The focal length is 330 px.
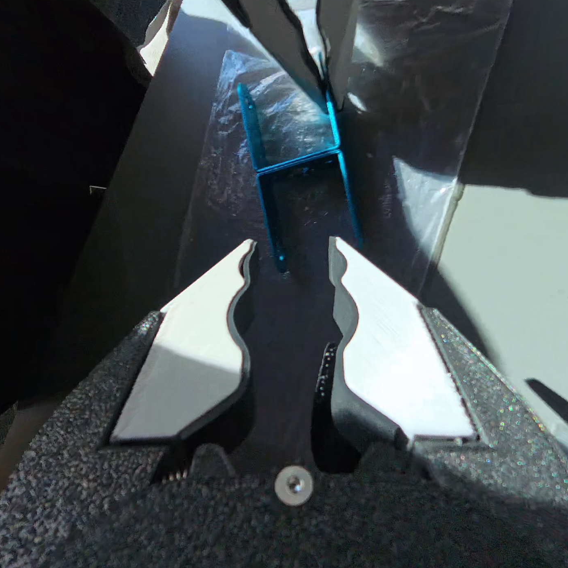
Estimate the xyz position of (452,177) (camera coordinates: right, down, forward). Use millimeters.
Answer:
(103, -65, 193)

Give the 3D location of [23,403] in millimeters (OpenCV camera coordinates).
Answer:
(-243, 111, 324)

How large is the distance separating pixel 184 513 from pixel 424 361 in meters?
0.057

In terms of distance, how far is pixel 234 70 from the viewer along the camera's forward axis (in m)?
0.233

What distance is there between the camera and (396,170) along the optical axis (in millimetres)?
203

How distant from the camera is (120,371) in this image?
7.8cm

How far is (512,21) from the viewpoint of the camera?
0.177 m

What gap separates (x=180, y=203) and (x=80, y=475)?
0.222 m

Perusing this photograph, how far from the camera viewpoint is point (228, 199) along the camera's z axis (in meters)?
0.242

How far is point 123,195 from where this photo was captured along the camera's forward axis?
272 mm

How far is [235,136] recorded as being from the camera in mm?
237

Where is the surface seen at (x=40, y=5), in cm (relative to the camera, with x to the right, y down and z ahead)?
(-16.8, -19.3, 23.0)

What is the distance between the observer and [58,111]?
0.807ft

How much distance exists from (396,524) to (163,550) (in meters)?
0.032

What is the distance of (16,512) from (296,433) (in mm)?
202

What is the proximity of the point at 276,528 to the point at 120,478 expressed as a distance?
0.095ft

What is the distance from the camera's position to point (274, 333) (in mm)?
238
